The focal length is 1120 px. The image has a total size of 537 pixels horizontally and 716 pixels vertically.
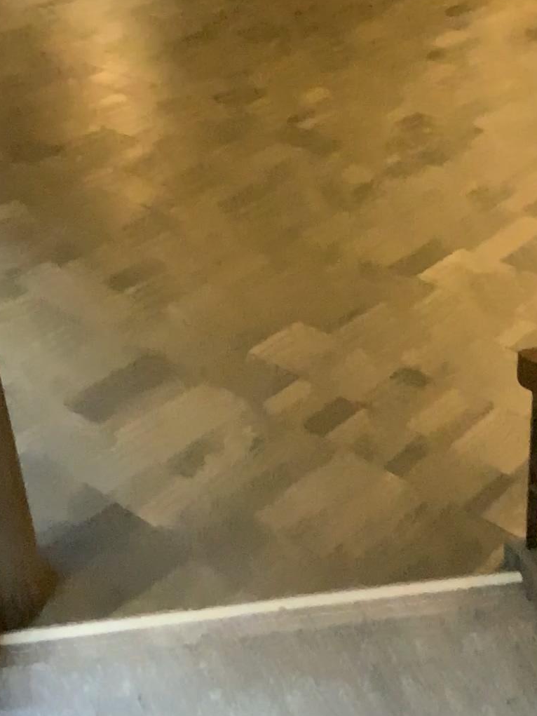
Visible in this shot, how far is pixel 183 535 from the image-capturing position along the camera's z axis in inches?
188

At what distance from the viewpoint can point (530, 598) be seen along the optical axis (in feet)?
13.1

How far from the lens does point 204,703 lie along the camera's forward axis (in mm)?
3477

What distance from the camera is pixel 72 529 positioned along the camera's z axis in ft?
15.9

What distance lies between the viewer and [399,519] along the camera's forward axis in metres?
4.73

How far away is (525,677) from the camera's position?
337 cm
